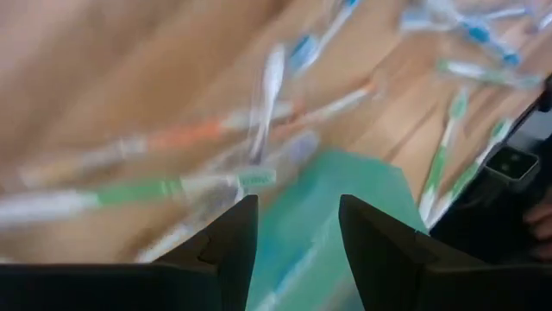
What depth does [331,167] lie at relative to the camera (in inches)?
10.16

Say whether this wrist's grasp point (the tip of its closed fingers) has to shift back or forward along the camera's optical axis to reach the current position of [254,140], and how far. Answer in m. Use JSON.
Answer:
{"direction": "forward", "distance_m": 0.107}

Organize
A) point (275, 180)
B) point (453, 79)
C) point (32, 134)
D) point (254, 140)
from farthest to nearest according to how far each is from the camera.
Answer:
point (453, 79), point (275, 180), point (254, 140), point (32, 134)

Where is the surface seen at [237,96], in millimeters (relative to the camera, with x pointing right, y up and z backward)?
(-29, 45, -201)

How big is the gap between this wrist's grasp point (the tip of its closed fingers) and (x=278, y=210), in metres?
0.146

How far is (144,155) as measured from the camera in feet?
0.618

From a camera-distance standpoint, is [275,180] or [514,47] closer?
[275,180]

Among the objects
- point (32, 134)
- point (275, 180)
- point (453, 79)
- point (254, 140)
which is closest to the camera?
point (32, 134)

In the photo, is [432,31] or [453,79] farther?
[453,79]

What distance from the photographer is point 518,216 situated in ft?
1.169

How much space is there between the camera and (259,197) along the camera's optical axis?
0.241 metres

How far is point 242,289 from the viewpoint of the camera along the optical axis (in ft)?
0.257

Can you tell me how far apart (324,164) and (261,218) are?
0.247 ft

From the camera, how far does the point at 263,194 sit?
0.795 feet

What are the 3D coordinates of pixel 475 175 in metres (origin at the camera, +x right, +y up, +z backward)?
(0.271, -0.024, -0.379)

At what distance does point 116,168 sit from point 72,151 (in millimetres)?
26

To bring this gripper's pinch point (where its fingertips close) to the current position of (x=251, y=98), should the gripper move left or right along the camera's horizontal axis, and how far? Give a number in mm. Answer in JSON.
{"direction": "left", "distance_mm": 29}

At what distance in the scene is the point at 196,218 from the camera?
223mm

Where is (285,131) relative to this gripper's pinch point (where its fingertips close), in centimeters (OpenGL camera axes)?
(-0.4, 4.0, -11.6)

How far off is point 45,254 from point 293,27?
22.9 cm

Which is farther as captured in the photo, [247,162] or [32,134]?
[247,162]

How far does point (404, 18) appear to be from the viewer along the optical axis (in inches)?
9.40

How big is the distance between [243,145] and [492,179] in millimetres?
350

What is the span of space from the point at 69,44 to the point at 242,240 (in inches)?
6.01

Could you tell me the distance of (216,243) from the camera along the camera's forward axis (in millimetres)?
66

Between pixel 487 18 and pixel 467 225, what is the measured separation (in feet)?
0.852

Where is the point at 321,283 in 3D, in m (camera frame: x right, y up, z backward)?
(0.050, -0.145, -0.323)
